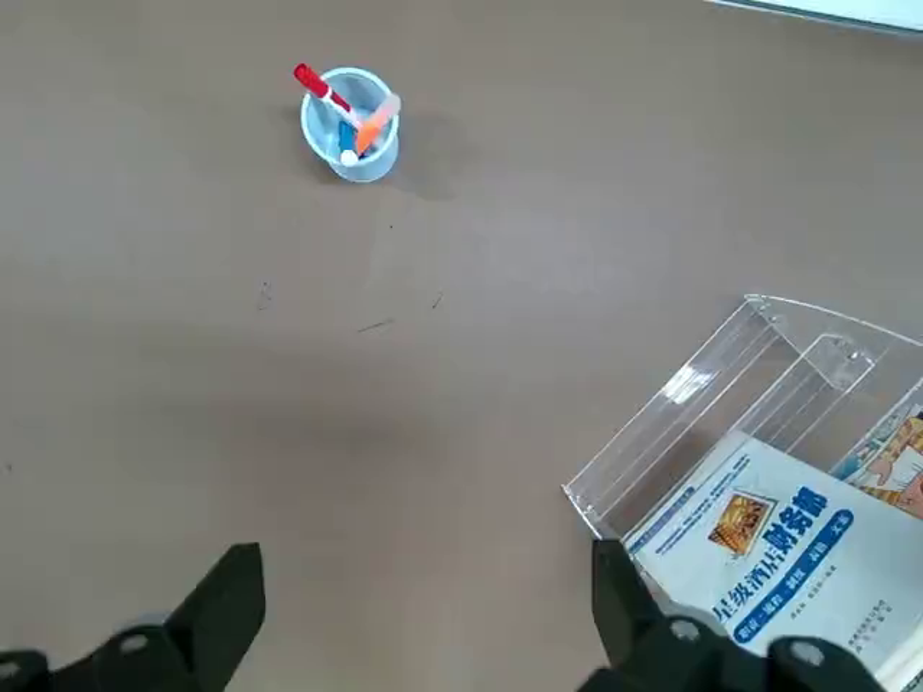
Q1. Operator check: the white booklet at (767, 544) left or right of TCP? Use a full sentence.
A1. The lateral correction needed for the white booklet at (767, 544) is to the right.

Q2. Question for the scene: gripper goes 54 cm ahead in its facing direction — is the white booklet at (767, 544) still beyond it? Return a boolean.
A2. False

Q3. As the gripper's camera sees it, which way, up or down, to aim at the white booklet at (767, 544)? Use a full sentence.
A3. To face the white booklet at (767, 544) head-on, the arm should shift in its camera frame down.

